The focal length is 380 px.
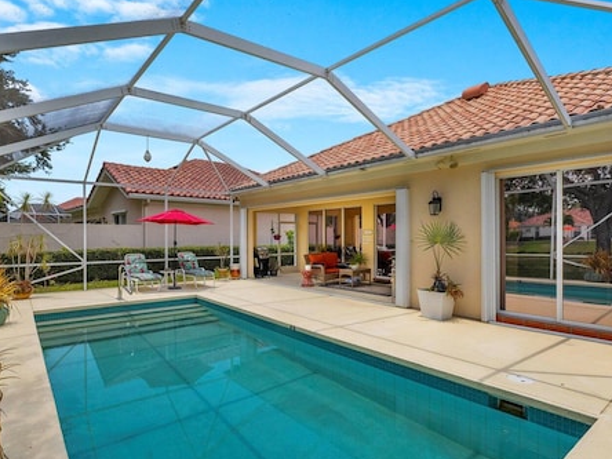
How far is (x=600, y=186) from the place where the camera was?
268 inches

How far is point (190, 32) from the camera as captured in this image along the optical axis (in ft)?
16.4

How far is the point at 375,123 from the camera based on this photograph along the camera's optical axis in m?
7.43

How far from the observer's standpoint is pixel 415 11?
4986 mm

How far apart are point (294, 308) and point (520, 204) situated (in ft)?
16.2

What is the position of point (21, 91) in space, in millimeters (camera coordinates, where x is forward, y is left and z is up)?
(5635, 4536, 2195)

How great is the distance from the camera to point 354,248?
48.9ft

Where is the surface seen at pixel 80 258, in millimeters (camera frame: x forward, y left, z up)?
(11939, 7503, -964)

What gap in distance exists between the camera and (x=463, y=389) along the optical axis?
477 cm

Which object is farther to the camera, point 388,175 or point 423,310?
point 388,175

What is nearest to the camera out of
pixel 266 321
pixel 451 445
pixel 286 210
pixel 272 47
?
pixel 451 445

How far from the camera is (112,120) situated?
28.3 feet

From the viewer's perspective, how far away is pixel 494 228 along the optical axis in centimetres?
763

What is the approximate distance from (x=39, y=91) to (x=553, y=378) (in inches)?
329

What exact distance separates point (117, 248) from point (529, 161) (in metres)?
12.7

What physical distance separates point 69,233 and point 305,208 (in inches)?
347

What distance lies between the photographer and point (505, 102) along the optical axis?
9178 millimetres

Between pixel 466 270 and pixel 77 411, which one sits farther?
pixel 466 270

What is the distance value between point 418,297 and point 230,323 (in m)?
4.18

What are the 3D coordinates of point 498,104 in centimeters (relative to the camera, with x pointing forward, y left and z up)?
(936, -433, 287)

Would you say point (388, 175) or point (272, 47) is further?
point (388, 175)

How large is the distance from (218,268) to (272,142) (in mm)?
7225

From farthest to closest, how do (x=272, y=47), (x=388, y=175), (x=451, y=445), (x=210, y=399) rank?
(x=388, y=175)
(x=272, y=47)
(x=210, y=399)
(x=451, y=445)
